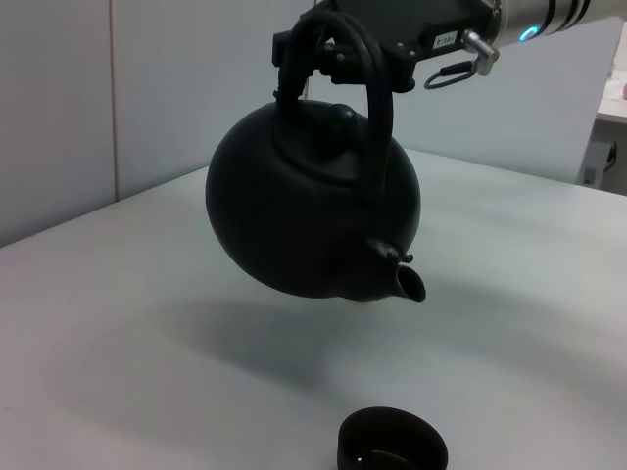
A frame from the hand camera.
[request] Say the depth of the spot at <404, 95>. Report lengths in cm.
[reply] That's 84.3cm.
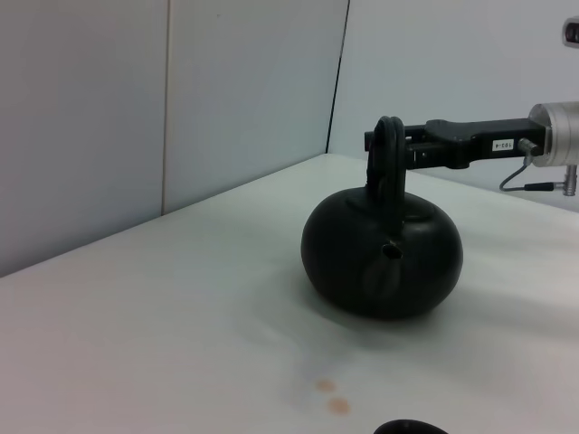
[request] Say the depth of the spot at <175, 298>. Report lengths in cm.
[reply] That's 44.6cm.
